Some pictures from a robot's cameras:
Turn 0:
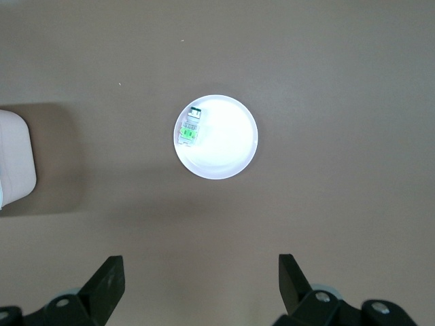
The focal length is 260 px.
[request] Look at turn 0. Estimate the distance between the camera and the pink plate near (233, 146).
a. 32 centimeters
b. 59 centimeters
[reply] b
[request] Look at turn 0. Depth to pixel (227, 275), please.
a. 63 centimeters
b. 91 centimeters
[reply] a
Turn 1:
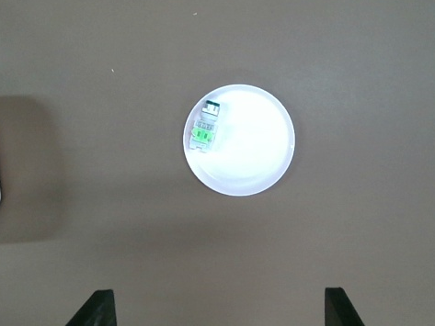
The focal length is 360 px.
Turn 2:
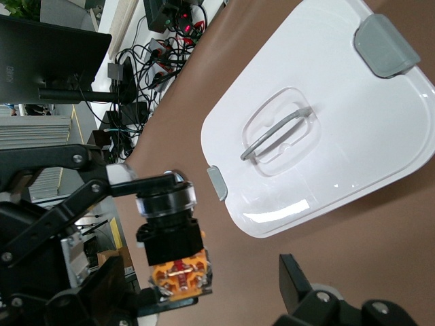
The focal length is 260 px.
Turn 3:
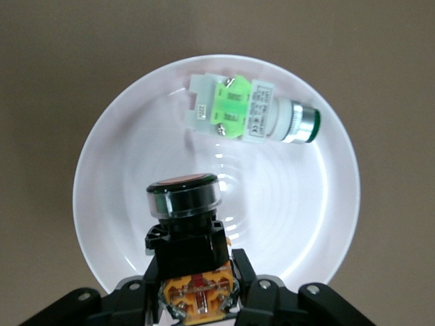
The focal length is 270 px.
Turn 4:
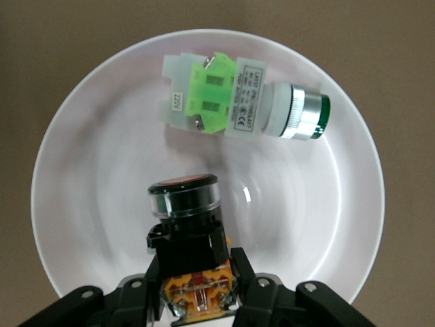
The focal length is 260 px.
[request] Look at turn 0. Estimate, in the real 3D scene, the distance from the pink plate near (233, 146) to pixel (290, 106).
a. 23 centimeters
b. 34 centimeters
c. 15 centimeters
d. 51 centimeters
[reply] c
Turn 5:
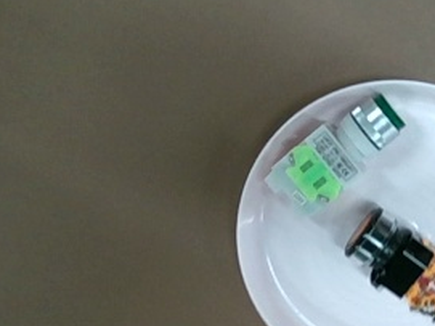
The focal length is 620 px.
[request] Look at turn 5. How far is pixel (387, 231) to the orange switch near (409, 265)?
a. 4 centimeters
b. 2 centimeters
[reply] b
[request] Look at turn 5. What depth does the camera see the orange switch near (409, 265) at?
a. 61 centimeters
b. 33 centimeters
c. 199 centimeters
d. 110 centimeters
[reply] b
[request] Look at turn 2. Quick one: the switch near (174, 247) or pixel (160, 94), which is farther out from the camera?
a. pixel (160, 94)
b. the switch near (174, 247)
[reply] a
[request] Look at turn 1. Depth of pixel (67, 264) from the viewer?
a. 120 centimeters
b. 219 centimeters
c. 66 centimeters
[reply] c
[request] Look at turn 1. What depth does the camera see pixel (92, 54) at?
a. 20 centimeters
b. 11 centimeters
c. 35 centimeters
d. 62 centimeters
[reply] d
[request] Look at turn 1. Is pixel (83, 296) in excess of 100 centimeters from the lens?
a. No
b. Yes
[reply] a
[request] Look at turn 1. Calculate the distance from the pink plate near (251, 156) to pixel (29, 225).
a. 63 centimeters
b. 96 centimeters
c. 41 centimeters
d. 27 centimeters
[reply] c
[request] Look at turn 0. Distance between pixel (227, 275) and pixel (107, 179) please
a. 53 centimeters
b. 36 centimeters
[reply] b
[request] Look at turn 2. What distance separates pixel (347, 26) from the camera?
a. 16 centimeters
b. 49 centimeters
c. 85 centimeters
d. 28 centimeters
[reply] d
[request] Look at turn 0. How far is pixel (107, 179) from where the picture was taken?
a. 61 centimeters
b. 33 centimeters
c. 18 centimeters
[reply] a
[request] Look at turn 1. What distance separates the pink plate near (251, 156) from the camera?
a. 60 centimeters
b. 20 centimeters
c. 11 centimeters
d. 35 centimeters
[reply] a
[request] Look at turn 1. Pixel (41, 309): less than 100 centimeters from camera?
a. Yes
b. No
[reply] a
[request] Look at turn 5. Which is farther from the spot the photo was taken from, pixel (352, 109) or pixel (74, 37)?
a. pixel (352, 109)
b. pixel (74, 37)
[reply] b
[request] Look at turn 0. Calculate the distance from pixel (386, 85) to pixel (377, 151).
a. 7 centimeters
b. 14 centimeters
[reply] b
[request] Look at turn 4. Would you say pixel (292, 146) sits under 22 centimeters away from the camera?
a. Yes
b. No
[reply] a
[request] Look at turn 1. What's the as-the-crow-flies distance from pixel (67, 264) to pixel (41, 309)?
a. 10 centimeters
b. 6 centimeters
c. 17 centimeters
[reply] a
